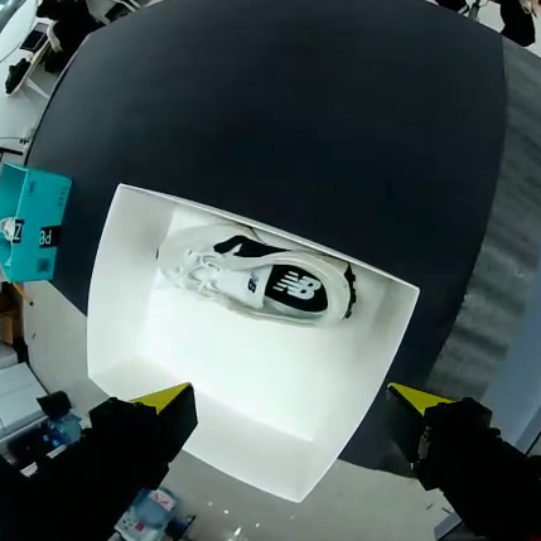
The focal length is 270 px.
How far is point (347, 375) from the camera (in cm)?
37.8
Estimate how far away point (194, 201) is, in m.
0.409
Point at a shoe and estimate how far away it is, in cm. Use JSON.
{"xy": [222, 262], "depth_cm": 31.1}
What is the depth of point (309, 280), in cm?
33.5
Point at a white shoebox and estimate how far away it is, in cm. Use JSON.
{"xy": [286, 391], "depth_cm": 39.9}
